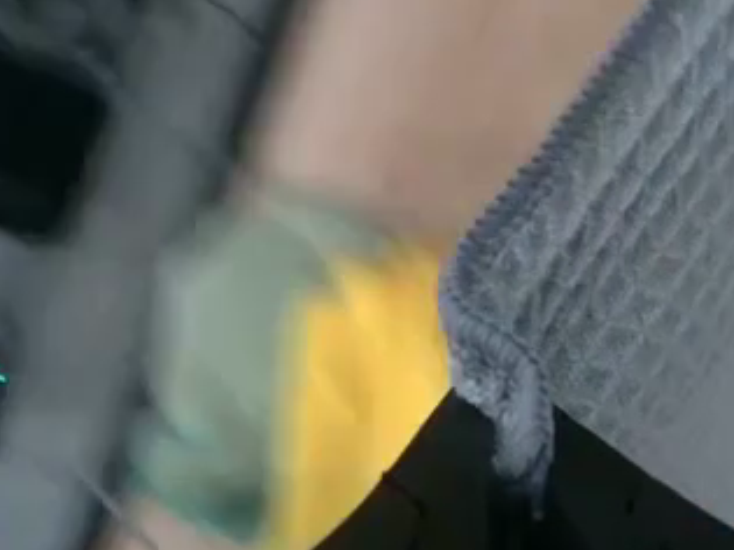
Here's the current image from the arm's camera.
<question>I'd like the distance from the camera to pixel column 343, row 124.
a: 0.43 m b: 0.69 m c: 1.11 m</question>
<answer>a</answer>
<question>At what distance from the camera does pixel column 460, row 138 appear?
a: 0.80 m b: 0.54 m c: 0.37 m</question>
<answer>c</answer>
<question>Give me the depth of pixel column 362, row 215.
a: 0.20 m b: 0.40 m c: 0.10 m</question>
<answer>b</answer>
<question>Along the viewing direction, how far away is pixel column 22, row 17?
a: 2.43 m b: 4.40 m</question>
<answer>a</answer>
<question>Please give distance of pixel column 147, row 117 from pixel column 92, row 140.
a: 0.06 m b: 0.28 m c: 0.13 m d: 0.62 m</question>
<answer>b</answer>
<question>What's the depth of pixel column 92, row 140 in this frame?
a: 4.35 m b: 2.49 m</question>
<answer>b</answer>
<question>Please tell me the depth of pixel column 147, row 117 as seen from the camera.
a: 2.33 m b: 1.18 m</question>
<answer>a</answer>
